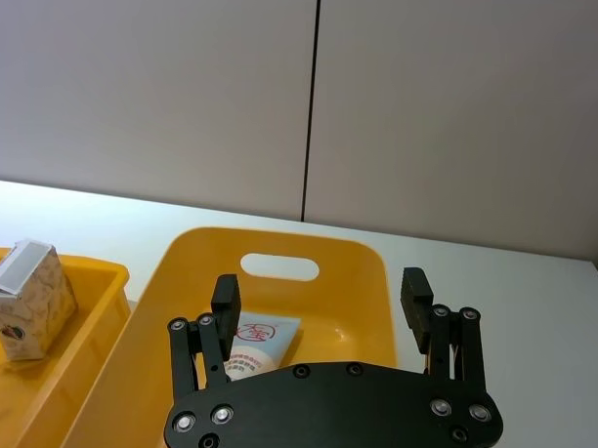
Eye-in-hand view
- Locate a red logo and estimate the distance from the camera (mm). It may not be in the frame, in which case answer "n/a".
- x=257, y=332, 393 mm
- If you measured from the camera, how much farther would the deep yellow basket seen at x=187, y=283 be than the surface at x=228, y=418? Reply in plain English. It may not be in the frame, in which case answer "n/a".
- 273 mm farther.
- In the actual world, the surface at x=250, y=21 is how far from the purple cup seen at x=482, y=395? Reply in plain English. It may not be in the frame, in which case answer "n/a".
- n/a
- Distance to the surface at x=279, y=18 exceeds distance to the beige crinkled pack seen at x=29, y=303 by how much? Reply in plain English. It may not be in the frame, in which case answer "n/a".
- Depth difference is 63 mm.
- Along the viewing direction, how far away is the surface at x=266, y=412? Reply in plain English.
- The camera is 110 mm from the surface at x=266, y=412.
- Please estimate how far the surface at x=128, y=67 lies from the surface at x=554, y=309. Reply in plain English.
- It comes to 601 mm.
